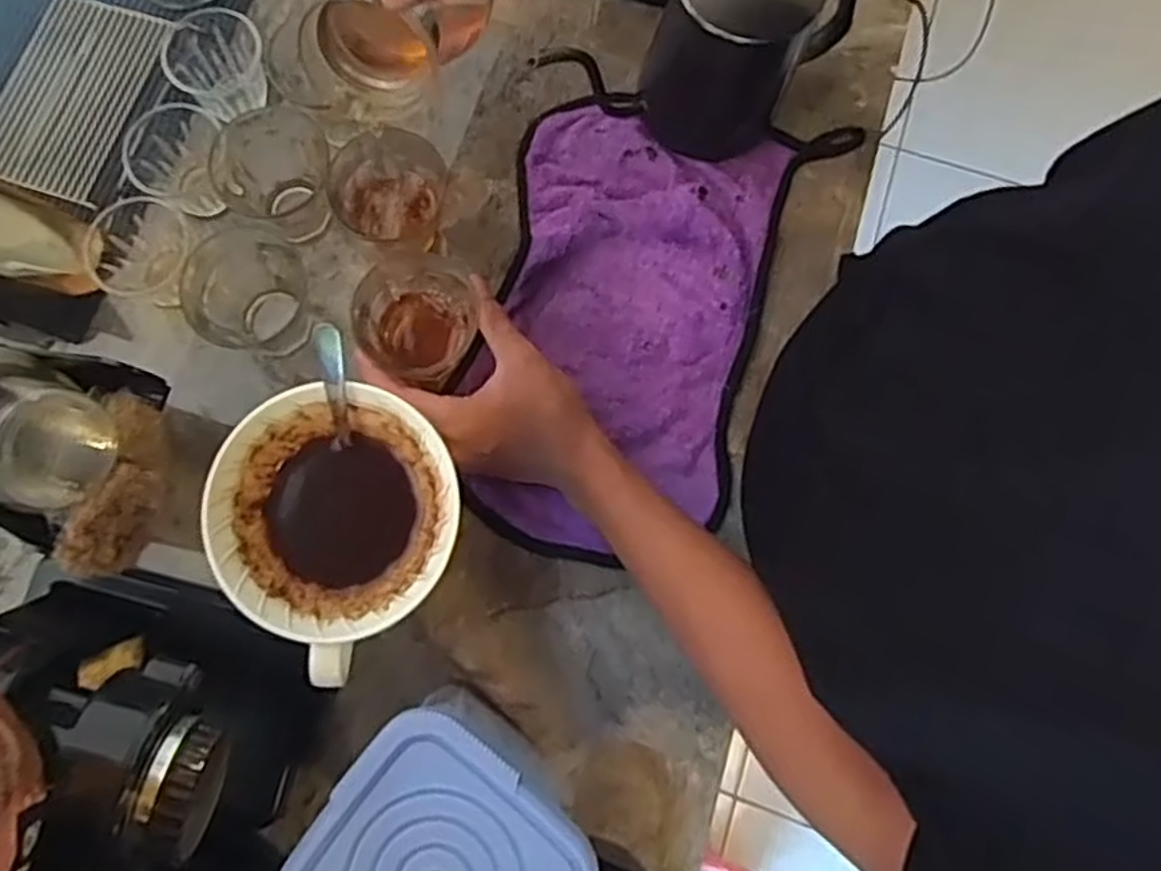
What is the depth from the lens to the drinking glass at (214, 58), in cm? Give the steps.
Edge pixels: (220, 6), (220, 123)
Physical size across the view ~ 8.5 cm
Apparent size = 123 - 6 = 117 px
Focal length ~ 820 px
Distance = focal length * physical size / apparent size = 820 * 8.5 / 117 = 59.6 cm
